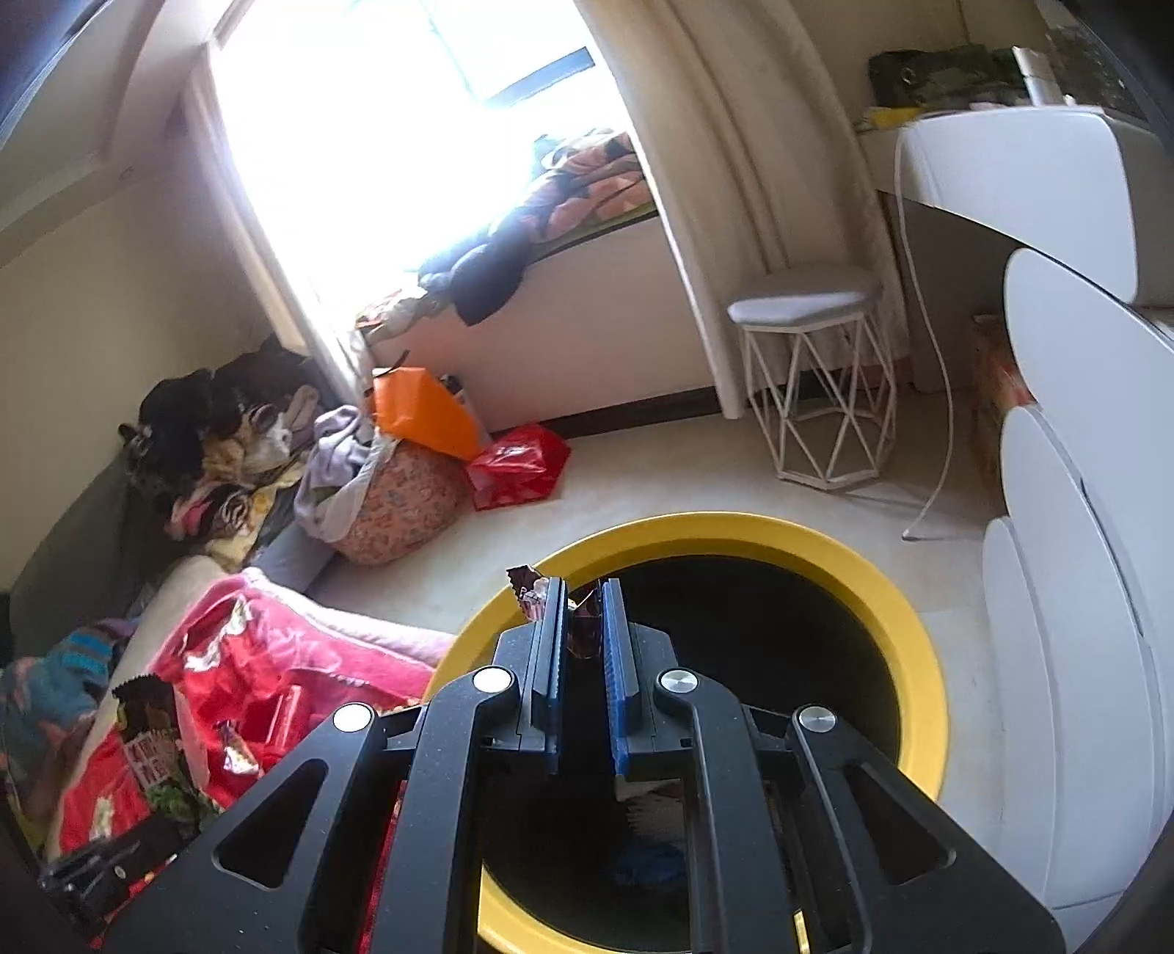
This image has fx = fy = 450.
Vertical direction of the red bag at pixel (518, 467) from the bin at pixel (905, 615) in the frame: up
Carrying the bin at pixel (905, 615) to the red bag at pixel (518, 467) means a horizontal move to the left in the frame.
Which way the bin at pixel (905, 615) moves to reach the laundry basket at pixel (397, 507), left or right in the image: left.
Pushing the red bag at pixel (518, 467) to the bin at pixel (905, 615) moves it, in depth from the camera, closer
